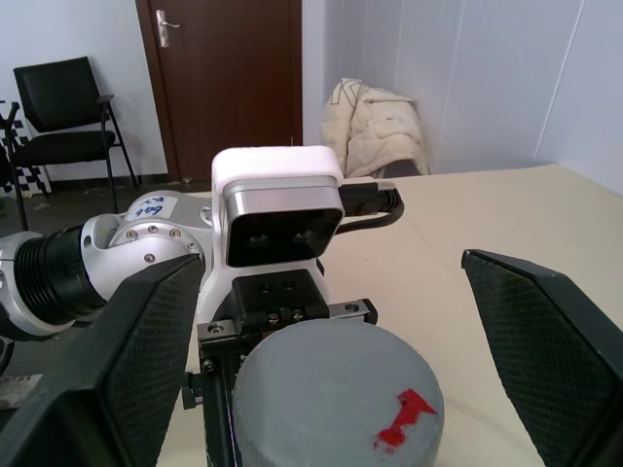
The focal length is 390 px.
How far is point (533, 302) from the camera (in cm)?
7.3
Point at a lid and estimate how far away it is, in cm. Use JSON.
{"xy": [336, 388], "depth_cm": 8.1}
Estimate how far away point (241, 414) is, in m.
0.079
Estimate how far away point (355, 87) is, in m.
1.390
